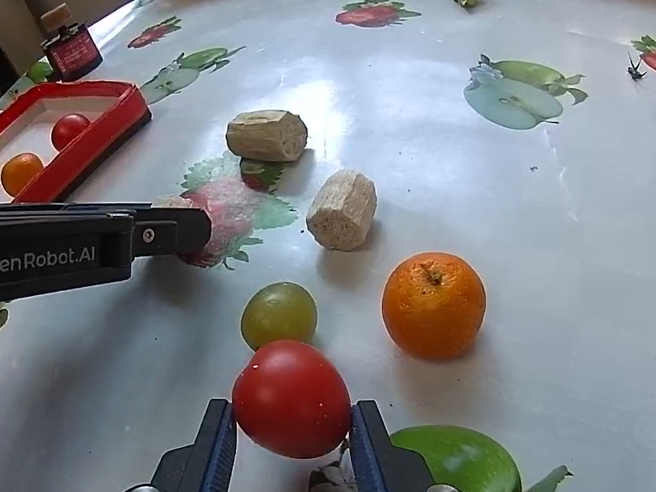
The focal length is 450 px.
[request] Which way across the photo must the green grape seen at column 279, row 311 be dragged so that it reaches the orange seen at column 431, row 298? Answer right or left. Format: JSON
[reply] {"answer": "right"}
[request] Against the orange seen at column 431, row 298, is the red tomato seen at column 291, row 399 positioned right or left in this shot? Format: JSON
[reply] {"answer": "left"}
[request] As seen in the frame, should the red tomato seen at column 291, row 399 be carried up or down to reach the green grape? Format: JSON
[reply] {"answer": "up"}
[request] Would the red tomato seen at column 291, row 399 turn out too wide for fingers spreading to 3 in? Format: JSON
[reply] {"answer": false}
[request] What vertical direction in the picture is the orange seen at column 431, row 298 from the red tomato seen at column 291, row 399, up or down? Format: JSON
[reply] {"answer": "up"}
